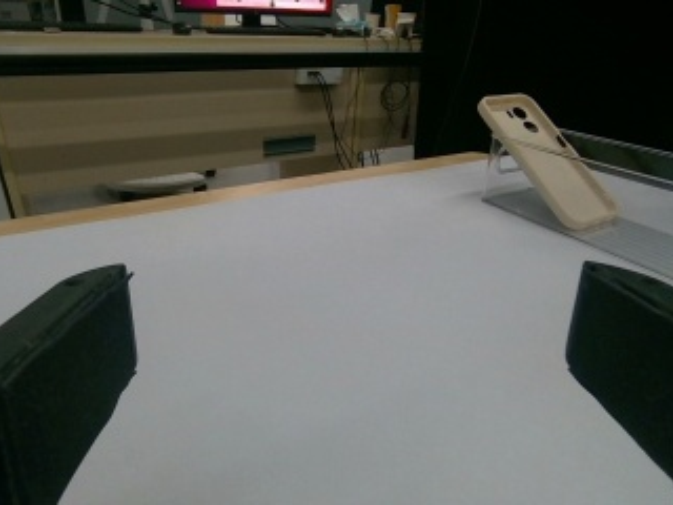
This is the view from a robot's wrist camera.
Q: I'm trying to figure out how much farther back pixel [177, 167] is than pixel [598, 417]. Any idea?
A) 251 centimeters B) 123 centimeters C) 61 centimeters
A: B)
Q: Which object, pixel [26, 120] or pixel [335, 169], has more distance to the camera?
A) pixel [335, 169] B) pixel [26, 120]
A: A)
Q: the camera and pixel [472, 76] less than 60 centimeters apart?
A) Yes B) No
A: B)
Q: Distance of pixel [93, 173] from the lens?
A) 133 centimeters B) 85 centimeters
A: A)
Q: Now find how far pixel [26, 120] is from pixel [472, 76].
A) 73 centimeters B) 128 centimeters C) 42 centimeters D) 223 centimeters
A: B)
